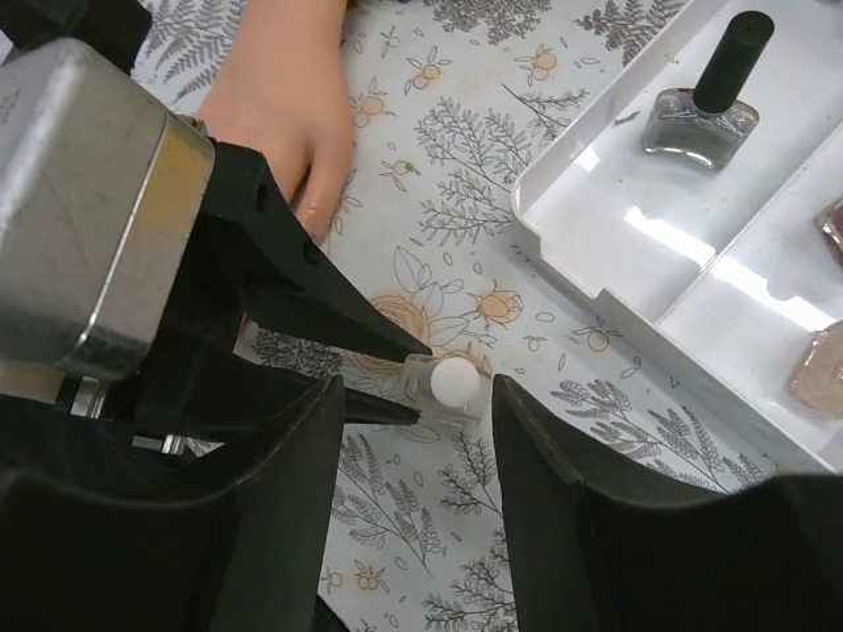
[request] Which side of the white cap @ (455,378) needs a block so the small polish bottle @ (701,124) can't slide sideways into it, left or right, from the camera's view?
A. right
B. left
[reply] A. right
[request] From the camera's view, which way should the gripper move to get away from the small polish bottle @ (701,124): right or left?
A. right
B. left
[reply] B. left
